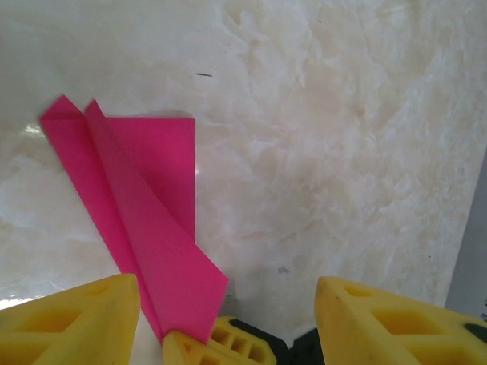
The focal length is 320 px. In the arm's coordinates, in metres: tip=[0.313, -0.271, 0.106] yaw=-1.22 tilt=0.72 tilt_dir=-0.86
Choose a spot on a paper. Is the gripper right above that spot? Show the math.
Paper: at (130, 166)
Spot straight below the gripper: (119, 213)
Offset right in the picture: about 0.007 m
Offset up in the picture: about 0.023 m
Picture right, in the arm's axes = (cos(yaw), sin(yaw)) = (cos(-1.22), sin(-1.22)) = (0.344, -0.939)
Picture up, in the arm's axes = (-sin(yaw), cos(yaw)) = (0.939, 0.344)
Move = offset right * picture right + offset up * picture up = 0.007 * (0.344, -0.939) + 0.023 * (0.939, 0.344) = (0.024, 0.001) m
Goal = tip + move = (0.313, -0.271) + (0.024, 0.001) = (0.337, -0.270) m
Length of the move = sqrt(0.024^2 + 0.001^2) = 0.024 m
Lined up (within 0.02 m)? 0.024 >= 0.02, so no
